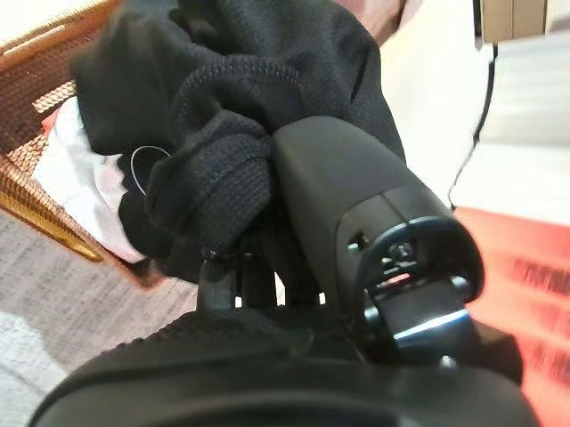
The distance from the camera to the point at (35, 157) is 42 centimetres.
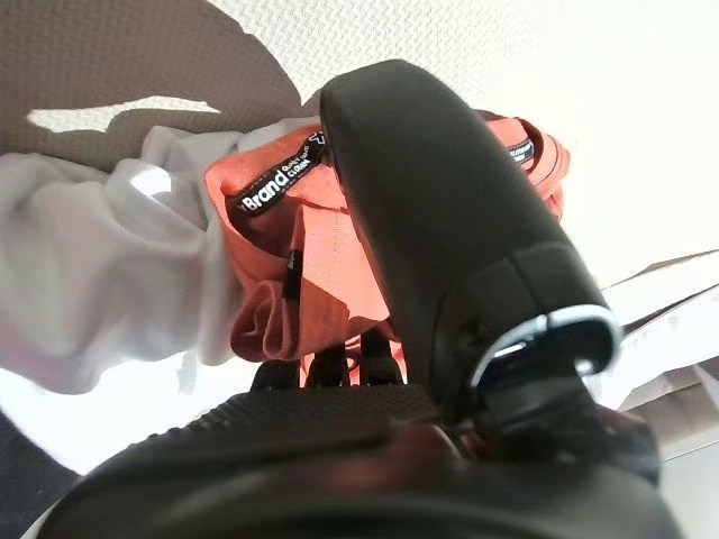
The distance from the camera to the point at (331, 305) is 11 centimetres.
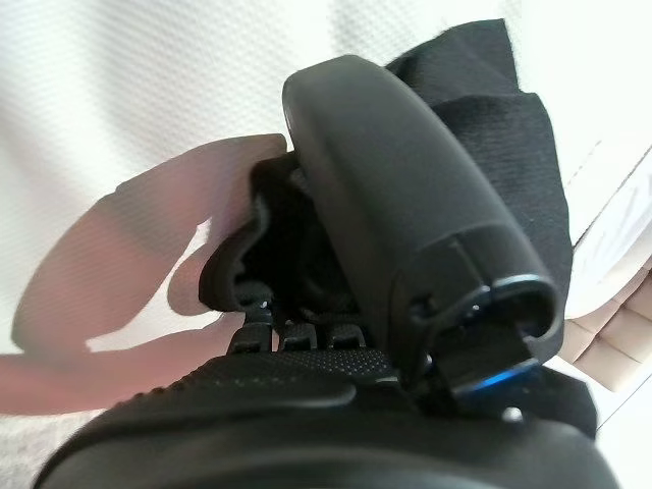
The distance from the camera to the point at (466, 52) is 13 centimetres.
